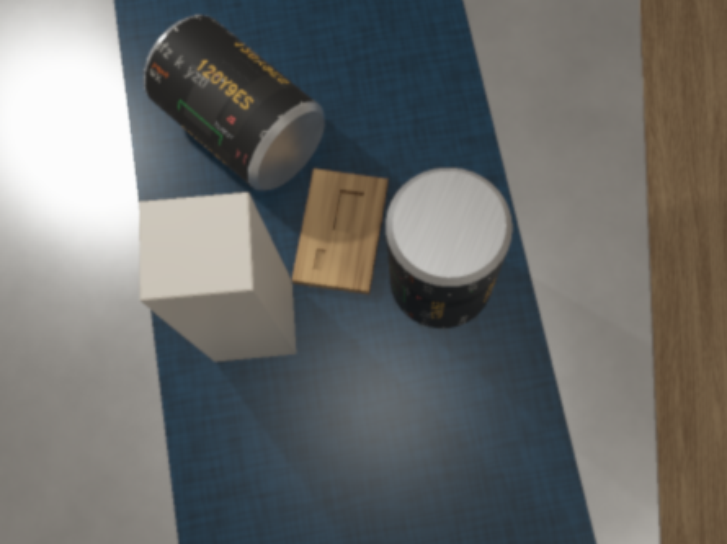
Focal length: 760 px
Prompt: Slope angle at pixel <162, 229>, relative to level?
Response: about 0 degrees

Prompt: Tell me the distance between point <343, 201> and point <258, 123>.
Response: about 9.0 cm

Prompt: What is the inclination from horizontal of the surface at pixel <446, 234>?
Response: about 0 degrees

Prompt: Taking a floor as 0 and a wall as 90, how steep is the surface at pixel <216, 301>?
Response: about 89 degrees

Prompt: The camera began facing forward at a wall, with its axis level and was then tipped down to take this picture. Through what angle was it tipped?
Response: about 72 degrees

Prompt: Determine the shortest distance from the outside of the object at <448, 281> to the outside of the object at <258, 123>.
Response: about 9.7 cm

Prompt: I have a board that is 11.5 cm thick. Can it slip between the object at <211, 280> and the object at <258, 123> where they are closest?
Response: no

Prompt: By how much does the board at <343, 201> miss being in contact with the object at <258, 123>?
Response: about 0.8 cm

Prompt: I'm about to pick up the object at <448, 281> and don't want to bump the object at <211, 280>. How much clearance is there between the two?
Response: about 7.0 cm

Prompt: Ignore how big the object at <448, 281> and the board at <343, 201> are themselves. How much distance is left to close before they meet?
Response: about 1.2 cm

